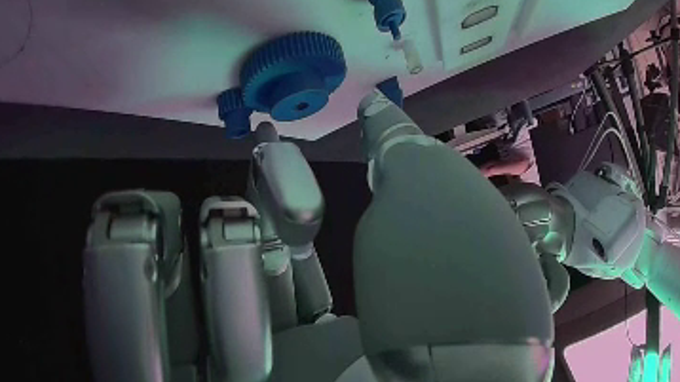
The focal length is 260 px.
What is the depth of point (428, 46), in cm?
16.6
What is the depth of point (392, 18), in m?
0.100
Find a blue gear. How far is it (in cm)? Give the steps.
Location: (295, 76)
Edge pixels: (242, 94), (344, 60)
Span in pixels = sqrt((344 - 242)^2 + (94 - 60)^2) = 108 px
Real span: about 5.6 cm
Depth = focal length * real span / span in pixels = 260 * 5.6 / 108 = 13.5 cm
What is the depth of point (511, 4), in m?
0.119
